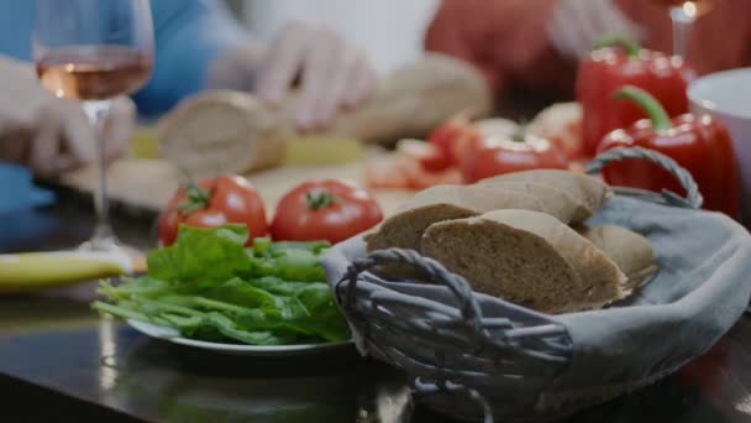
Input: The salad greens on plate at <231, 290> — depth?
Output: 1.063 metres
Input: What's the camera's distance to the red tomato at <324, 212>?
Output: 1.223 metres
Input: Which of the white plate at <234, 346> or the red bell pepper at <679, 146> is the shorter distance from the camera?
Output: the white plate
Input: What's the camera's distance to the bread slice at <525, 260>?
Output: 0.952 metres
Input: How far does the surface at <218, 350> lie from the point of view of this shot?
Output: 1.038 metres
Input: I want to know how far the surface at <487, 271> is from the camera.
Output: 0.962 metres
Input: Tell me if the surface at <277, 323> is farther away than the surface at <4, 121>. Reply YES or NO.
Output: NO
